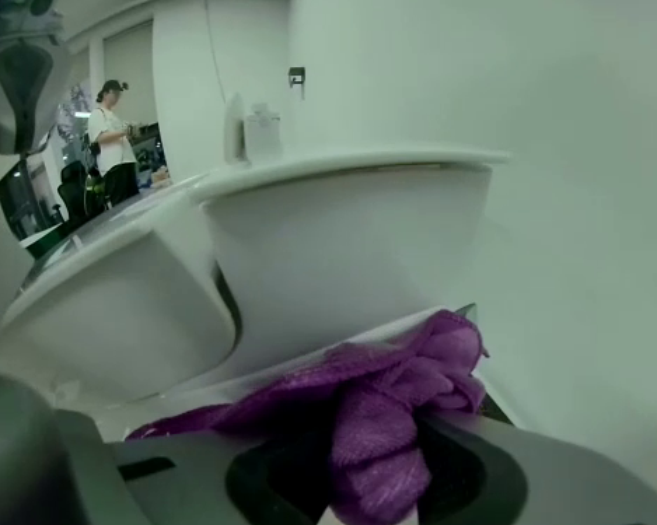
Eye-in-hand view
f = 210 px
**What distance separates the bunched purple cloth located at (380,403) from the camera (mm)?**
77 millimetres.

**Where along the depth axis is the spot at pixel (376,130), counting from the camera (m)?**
0.644 metres.

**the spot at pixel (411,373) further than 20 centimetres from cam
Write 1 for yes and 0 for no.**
0

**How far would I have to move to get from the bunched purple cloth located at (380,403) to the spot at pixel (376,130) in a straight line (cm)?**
76.0 centimetres.

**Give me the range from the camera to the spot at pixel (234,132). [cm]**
98.0 centimetres.

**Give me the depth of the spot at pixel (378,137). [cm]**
63.4 centimetres.

